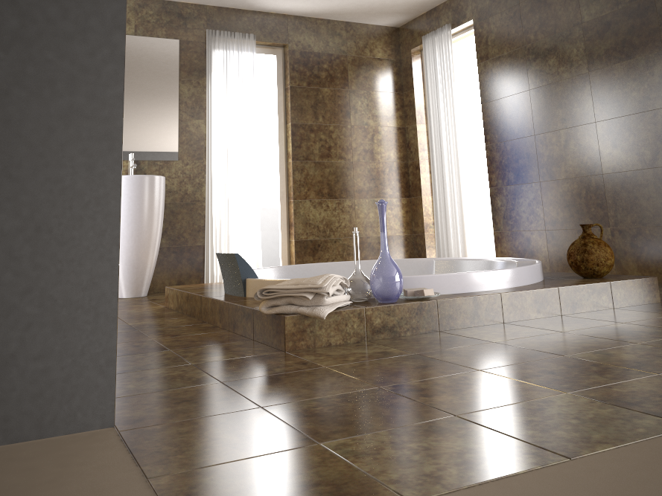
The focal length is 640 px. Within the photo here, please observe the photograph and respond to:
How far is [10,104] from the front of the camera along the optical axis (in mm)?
1485

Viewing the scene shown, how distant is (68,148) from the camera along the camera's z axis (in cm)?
155

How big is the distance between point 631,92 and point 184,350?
321cm

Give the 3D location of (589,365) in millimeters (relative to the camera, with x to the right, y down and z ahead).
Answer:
(748, 327, 2002)

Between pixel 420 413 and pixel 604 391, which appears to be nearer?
pixel 420 413

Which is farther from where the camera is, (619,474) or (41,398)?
(41,398)

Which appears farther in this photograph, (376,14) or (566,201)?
(376,14)

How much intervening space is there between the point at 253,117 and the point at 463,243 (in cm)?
215

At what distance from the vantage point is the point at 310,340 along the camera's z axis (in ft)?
8.22

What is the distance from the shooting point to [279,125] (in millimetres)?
5983

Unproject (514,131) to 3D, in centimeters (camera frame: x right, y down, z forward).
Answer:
(147, -91, 507)

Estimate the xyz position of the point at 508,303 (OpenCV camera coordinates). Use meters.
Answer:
(0.77, 0.23, 2.92)

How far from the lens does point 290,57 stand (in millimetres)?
5913

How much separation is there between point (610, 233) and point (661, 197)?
0.47 metres

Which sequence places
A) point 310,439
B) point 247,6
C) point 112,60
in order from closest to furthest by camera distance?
point 310,439 < point 112,60 < point 247,6

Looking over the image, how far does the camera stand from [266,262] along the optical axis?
28.1 ft

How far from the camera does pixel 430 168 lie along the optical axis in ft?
20.9

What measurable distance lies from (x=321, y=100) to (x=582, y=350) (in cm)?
430

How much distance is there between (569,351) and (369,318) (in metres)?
0.74

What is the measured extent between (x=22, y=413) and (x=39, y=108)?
0.68 meters

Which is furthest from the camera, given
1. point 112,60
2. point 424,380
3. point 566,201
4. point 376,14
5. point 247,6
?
point 376,14

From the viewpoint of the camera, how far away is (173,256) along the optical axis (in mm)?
5478

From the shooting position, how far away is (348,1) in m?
5.60
